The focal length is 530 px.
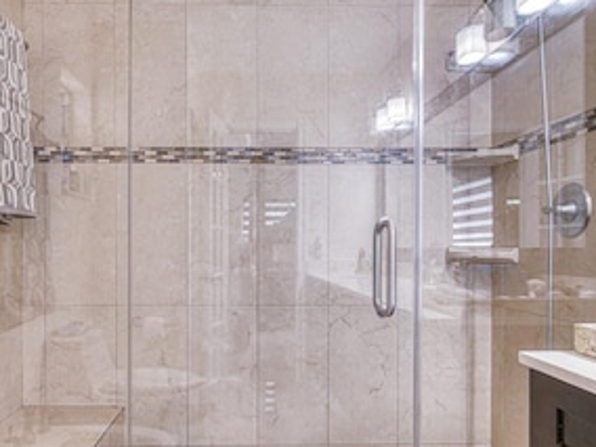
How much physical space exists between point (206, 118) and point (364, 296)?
33.3 inches

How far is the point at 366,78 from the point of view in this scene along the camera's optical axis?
6.36 feet

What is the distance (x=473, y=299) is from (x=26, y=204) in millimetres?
1603

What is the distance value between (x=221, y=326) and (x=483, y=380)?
954 millimetres

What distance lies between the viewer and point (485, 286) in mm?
1907

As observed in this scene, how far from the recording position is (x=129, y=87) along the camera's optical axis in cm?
189

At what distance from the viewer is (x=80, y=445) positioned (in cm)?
165

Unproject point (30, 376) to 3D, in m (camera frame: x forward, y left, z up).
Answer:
(1.84, 1.00, -0.57)

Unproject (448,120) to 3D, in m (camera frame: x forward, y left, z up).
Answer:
(1.93, -0.51, 0.35)

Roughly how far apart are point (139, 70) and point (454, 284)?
1.34m

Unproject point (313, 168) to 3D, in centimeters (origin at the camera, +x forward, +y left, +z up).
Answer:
(193, -4, 19)

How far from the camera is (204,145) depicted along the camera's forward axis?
1.89m

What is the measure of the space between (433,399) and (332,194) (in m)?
0.81

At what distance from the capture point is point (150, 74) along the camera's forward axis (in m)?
1.86

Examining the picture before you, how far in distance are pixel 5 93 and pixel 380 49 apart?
1278 mm

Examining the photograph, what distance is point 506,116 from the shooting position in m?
1.91

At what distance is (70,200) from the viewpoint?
1908 millimetres

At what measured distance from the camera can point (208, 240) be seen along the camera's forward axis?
1.88 m
